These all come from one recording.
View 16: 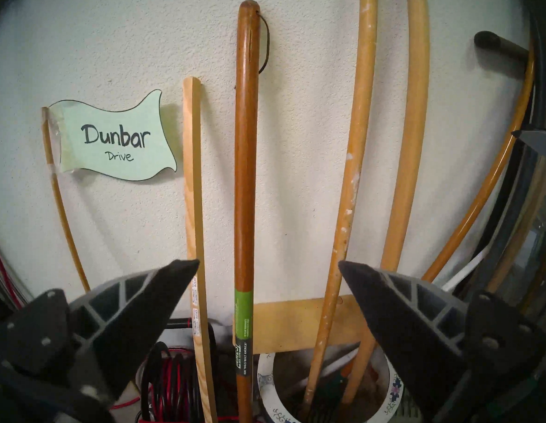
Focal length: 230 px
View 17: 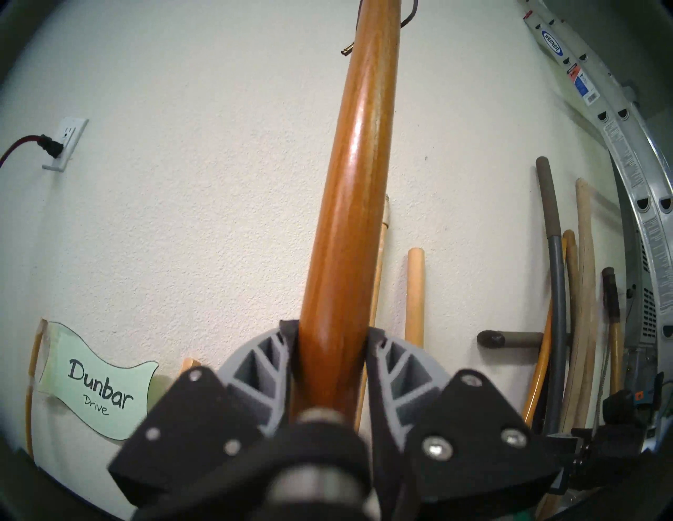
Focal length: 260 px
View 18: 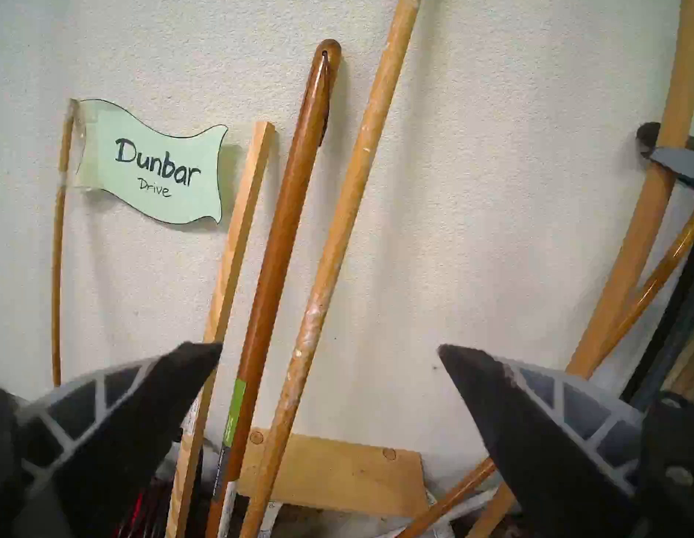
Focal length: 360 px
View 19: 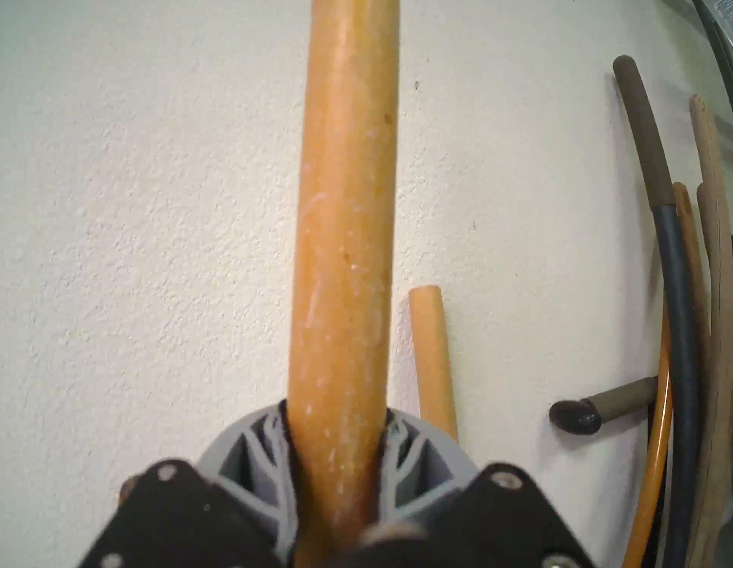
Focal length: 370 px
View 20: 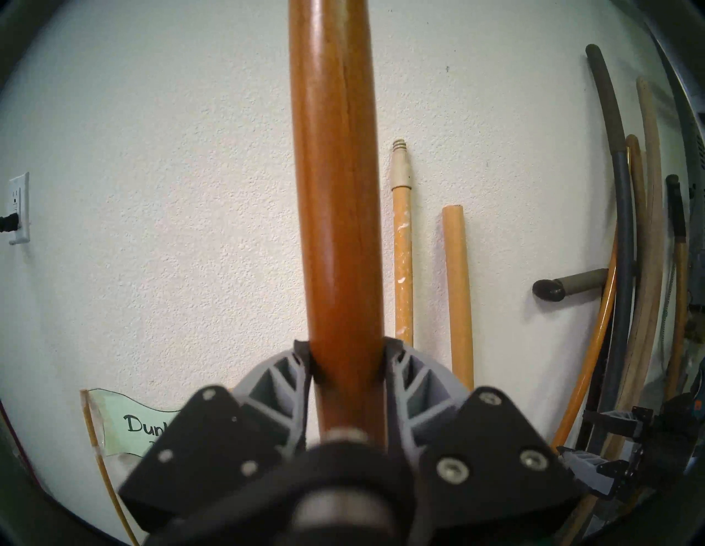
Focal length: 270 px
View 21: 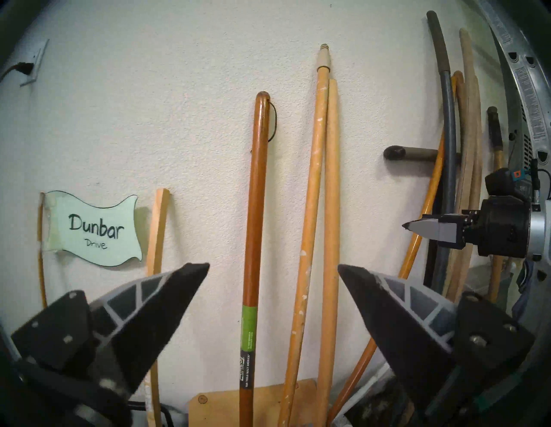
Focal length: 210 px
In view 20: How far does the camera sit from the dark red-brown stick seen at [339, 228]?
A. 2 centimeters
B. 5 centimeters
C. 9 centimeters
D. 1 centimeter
C
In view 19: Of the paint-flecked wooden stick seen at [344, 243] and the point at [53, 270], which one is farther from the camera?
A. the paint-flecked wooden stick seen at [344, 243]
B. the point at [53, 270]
B
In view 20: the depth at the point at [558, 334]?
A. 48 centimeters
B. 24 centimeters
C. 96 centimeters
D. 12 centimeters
A
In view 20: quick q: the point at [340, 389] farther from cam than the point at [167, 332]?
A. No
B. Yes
A
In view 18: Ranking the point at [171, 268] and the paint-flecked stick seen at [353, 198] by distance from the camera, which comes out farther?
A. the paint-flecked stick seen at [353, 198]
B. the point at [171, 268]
B
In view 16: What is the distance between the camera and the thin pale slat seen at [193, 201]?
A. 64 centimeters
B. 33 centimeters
B
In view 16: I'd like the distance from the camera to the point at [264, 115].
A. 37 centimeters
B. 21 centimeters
A
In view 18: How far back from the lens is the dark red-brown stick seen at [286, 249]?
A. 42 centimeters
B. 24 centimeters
A
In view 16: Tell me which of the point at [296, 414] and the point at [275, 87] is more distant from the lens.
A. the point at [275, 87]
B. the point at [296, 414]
B
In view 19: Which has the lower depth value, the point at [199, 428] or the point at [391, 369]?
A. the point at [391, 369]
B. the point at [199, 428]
B
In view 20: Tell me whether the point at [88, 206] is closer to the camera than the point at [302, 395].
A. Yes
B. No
B
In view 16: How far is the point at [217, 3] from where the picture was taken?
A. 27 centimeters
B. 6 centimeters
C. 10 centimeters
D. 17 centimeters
A
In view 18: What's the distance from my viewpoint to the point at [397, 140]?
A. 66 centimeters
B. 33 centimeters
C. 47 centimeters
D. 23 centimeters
C
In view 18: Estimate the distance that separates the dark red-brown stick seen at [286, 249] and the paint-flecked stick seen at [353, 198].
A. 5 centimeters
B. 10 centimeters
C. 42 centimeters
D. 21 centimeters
B
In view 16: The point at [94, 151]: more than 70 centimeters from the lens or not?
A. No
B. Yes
A
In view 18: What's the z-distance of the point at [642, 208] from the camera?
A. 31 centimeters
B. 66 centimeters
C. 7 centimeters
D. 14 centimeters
A
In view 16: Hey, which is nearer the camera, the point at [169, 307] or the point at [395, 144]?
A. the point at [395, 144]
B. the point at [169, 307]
B
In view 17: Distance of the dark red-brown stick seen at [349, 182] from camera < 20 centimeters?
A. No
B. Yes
B
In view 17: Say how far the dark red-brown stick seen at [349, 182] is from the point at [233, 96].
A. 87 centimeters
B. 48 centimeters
B
